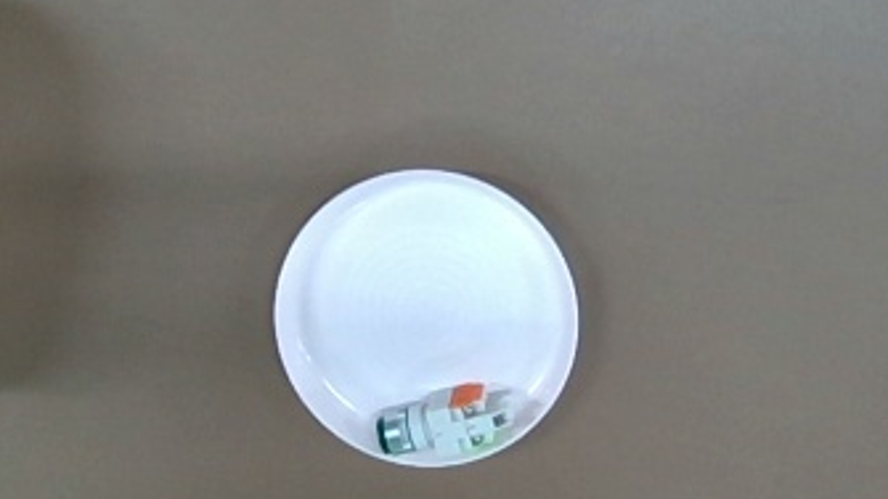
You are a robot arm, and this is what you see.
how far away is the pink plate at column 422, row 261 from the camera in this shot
62.8 cm.

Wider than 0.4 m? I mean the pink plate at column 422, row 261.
No.

